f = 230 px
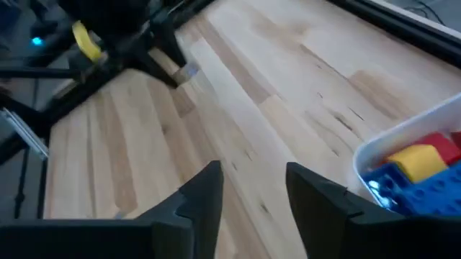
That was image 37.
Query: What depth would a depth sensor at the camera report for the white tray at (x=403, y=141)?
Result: Judging by eye, the white tray at (x=403, y=141) is 22.8 centimetres from the camera.
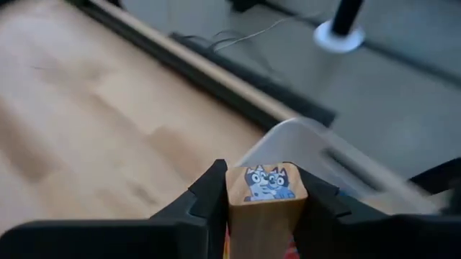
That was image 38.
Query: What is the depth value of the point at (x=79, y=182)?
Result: The depth of the point at (x=79, y=182) is 27.1 centimetres.
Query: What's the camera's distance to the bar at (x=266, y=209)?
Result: In this image, the depth of the bar at (x=266, y=209) is roughly 7.6 centimetres.
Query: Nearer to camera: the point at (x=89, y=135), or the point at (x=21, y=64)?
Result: Between the point at (x=89, y=135) and the point at (x=21, y=64), the one that comes first in depth is the point at (x=89, y=135).
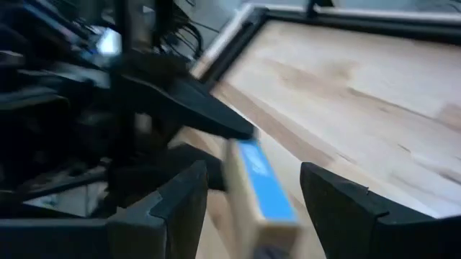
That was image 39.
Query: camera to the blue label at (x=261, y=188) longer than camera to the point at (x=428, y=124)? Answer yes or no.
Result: no
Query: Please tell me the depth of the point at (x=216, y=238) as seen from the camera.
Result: Seen from the camera, the point at (x=216, y=238) lies at a depth of 37.6 centimetres.
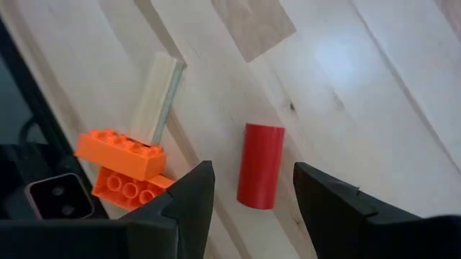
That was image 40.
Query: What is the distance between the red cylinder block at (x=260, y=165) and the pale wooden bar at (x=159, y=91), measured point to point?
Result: The segment joining the red cylinder block at (x=260, y=165) and the pale wooden bar at (x=159, y=91) has a length of 10.5 centimetres.
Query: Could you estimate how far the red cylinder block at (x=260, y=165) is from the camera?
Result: The camera depth at the red cylinder block at (x=260, y=165) is 16.4 centimetres.
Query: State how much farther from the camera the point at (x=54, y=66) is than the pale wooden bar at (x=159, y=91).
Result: Relative to the pale wooden bar at (x=159, y=91), the point at (x=54, y=66) is further back by 3.2 centimetres.
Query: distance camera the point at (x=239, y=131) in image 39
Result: The z-distance from the camera to the point at (x=239, y=131) in image 39 is 11.8 centimetres.
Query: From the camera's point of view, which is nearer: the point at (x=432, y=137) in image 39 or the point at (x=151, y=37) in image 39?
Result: Comparing how far the point at (x=432, y=137) in image 39 and the point at (x=151, y=37) in image 39 are from the camera, the nearer is the point at (x=151, y=37) in image 39.
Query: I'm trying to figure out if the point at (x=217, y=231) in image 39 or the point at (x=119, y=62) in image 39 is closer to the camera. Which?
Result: When the point at (x=217, y=231) in image 39 and the point at (x=119, y=62) in image 39 are compared by distance to the camera, the closer is the point at (x=119, y=62) in image 39.
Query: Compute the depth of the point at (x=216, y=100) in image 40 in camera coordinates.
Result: The camera depth at the point at (x=216, y=100) in image 40 is 19.7 centimetres.
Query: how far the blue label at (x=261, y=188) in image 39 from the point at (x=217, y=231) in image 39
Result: Measured point to point, the blue label at (x=261, y=188) in image 39 and the point at (x=217, y=231) in image 39 are 33.0 centimetres apart.
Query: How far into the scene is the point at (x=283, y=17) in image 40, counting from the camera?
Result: The point at (x=283, y=17) in image 40 sits 18.2 centimetres from the camera.
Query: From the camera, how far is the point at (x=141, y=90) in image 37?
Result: The z-distance from the camera to the point at (x=141, y=90) in image 37 is 55.4 centimetres.
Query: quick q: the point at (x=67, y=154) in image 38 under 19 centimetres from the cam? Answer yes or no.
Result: no
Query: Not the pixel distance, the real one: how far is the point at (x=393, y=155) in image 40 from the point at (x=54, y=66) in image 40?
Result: Going straight from the point at (x=393, y=155) in image 40 to the point at (x=54, y=66) in image 40 covers 31.3 centimetres.
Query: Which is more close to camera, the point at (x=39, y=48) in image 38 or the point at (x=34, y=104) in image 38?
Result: Measured from the camera, the closer of the point at (x=39, y=48) in image 38 and the point at (x=34, y=104) in image 38 is the point at (x=34, y=104) in image 38.
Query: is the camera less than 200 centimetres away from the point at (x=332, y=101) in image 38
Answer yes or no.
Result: yes
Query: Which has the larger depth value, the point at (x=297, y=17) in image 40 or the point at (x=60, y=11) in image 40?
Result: Comparing the point at (x=60, y=11) in image 40 and the point at (x=297, y=17) in image 40, the more distant object is the point at (x=60, y=11) in image 40.
